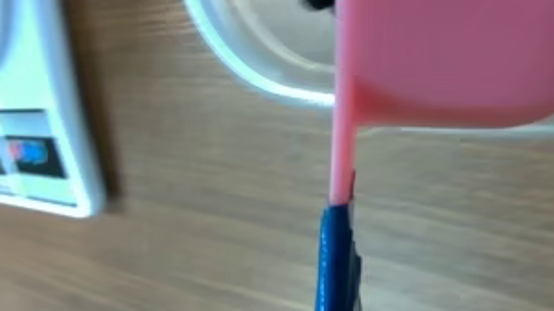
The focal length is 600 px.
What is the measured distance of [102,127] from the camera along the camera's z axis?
0.326m

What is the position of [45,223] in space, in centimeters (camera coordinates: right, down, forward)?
(-14.8, 4.4, 40.0)

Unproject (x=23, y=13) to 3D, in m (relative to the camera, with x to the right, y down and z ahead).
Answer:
(-0.122, -0.069, 0.304)

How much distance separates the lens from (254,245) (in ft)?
0.877

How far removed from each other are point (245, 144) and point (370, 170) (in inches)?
2.49

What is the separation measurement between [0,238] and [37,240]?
0.057 meters

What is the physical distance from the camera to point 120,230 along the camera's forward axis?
0.341 m

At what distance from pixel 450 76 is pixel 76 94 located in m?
0.267

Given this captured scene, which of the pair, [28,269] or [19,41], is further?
[28,269]

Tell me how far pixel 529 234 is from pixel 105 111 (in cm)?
22.3

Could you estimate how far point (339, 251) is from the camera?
73mm

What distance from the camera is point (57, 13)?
1.015 feet

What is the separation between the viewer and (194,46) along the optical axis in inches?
10.30

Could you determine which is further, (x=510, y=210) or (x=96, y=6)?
(x=96, y=6)

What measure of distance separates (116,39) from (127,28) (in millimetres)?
11

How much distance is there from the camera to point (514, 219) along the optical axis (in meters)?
0.181

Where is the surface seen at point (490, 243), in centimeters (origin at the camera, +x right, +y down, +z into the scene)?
(7.0, 2.9, 18.8)

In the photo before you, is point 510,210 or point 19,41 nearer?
point 510,210

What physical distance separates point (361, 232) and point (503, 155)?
0.066 m

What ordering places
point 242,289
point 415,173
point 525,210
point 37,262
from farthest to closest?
point 37,262, point 242,289, point 415,173, point 525,210

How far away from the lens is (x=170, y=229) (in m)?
0.307

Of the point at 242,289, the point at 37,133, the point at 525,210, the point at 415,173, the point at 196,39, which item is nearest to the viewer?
the point at 525,210

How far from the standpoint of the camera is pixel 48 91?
30.7cm
